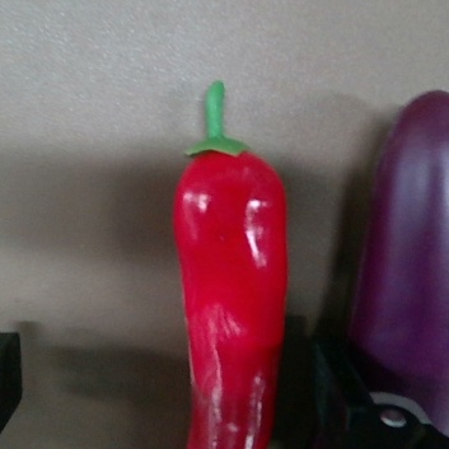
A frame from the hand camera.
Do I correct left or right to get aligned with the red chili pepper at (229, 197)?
Right.
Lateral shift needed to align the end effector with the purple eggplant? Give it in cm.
Right: 7.0cm.
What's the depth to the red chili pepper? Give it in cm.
About 13.3cm.
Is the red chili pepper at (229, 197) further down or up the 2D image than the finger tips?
Up.
